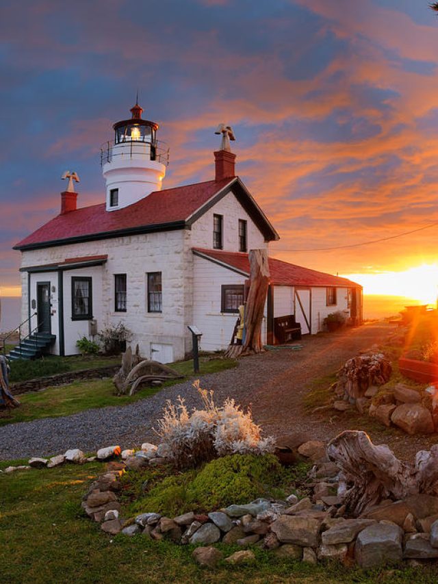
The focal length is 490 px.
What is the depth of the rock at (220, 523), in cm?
494.9
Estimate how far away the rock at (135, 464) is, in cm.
697.5
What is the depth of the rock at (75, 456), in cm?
782.4
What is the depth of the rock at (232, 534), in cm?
482.4
